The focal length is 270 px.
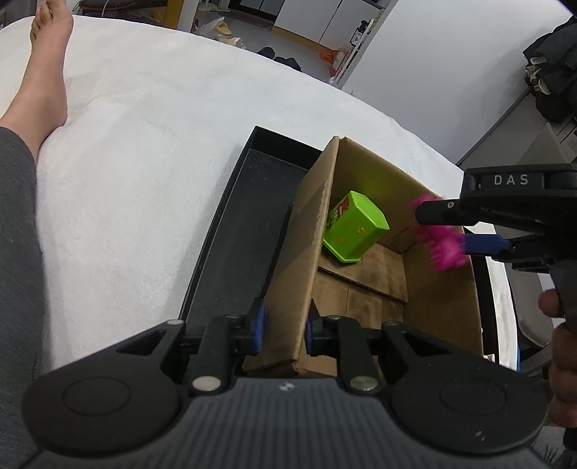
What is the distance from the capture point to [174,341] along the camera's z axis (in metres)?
0.079

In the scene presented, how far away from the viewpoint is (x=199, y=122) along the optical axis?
1.064 ft

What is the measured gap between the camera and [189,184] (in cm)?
26.3

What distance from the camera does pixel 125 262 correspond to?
7.83 inches

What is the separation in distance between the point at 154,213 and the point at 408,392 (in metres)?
0.245

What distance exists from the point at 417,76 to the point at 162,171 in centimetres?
149.0

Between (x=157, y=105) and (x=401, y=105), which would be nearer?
(x=157, y=105)

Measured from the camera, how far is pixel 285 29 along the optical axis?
199.0cm

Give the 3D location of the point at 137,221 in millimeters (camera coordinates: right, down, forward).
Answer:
(-137, -20, 222)

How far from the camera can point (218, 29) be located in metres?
1.587

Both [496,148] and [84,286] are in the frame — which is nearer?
[84,286]

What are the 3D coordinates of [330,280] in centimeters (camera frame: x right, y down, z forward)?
(4.1, 3.4, 24.1)

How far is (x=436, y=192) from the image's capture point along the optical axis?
1.573 ft

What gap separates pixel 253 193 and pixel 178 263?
112 mm

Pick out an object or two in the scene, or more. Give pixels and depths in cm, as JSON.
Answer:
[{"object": "green container", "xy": [355, 226], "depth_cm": 22.8}]

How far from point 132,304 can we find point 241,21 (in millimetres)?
2868

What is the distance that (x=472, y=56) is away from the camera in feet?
3.001

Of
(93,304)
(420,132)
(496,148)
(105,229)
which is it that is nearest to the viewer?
(93,304)
